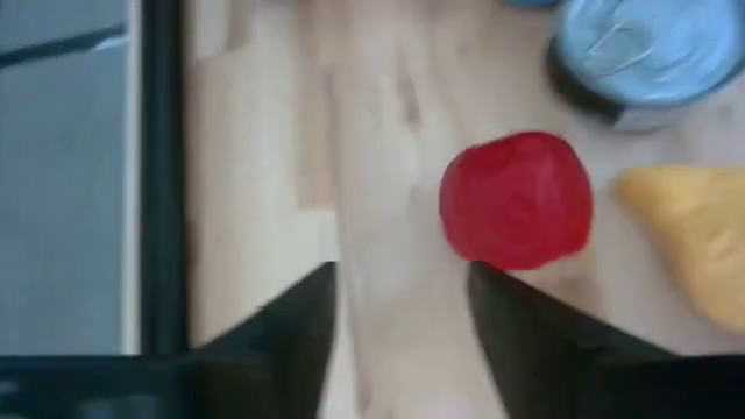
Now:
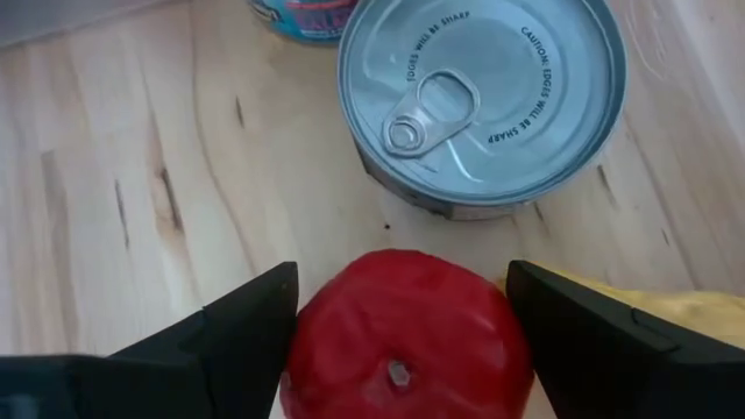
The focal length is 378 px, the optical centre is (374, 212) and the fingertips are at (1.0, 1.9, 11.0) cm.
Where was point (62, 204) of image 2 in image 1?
[336, 102]
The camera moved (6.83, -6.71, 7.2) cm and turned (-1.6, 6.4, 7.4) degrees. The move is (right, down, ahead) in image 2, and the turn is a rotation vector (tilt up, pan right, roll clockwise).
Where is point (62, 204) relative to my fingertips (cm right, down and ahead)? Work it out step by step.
In image 1: (336, 102)
Lens distortion: small
With the camera's turn undone = (336, 102) rotated by (1.6, -6.4, -7.4) degrees = (277, 97)
Disparity in x = 277 - 62 = 215 px
Pixels from centre = 277 - 374 = -97 px
Depth = (focal length × move right - pixels from centre × move ahead) / disparity = (378 × 6.83 - (-97) × 7.2) / 215 = (2581.74 - (-698.4)) / 215 = 3280.14 / 215 = 15.3 cm
Right of the camera ≈ -12.8 cm
Down from the camera ≈ -0.4 cm
From the fingertips = (right, down, depth) - fingertips = (-12.8, -0.4, 15.3) - (1.0, 1.9, 11.0) = (-13.8, -2.3, 4.3) cm
Would the fingertips close on that exact spot? no
